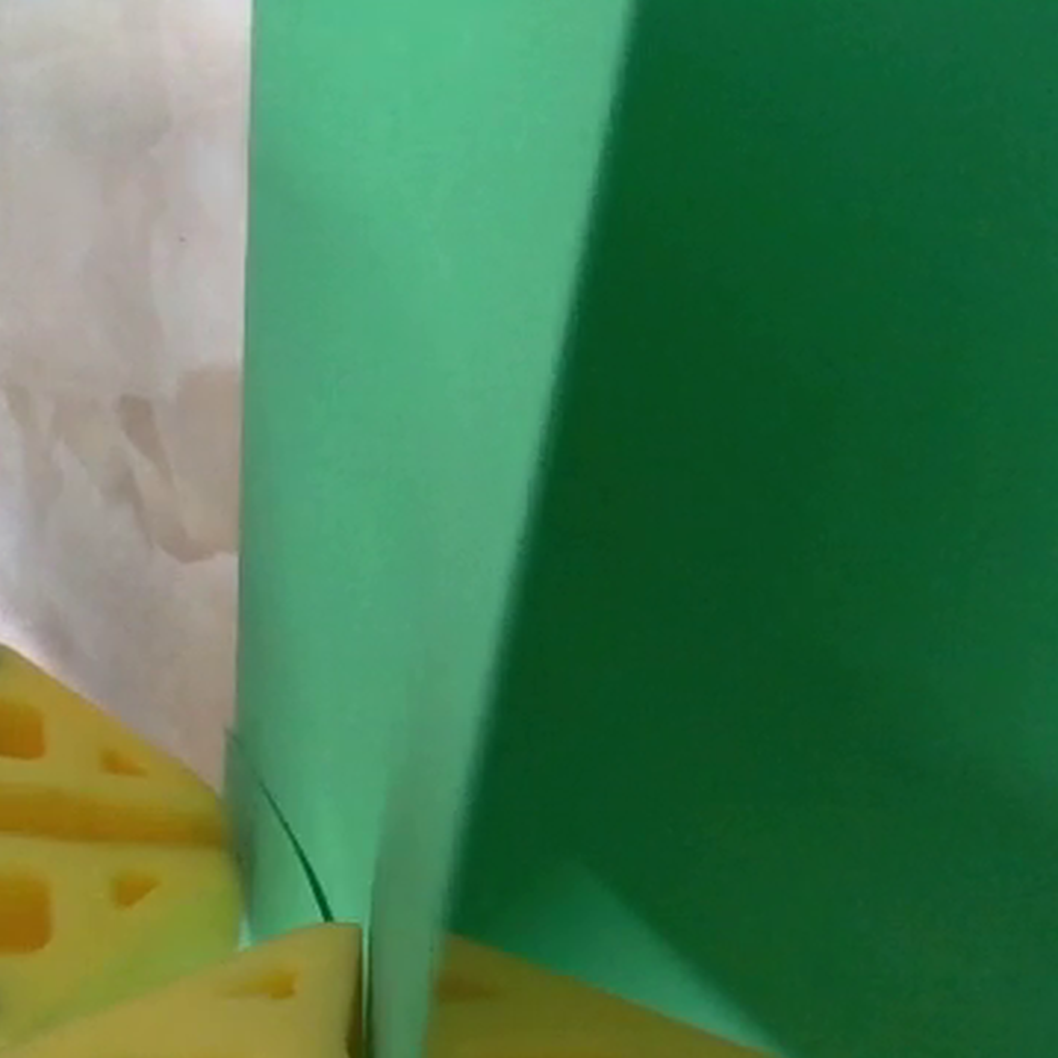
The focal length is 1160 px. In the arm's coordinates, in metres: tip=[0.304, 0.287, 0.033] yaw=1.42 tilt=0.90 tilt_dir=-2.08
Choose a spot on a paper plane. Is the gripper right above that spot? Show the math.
Paper plane: pixel (658, 411)
Where the gripper would land: (526, 905)
Error right in the image: about 0.014 m
Error up in the image: about 0.046 m
Image right, in the arm's axes = (cos(yaw), sin(yaw)) = (cos(1.42), sin(1.42)) = (0.150, 0.989)
Image up, in the arm's axes = (-sin(yaw), cos(yaw)) = (-0.989, 0.150)
Move = error right * image right + error up * image up = 0.014 * (0.150, 0.989) + 0.046 * (-0.989, 0.150) = (-0.043, 0.021) m
Goal = tip + move = (0.304, 0.287) + (-0.043, 0.021) = (0.261, 0.308) m
Length of the move = sqrt((-0.043)^2 + 0.021^2) = 0.048 m
Lined up (within 0.02 m)? 0.048 >= 0.02, so no
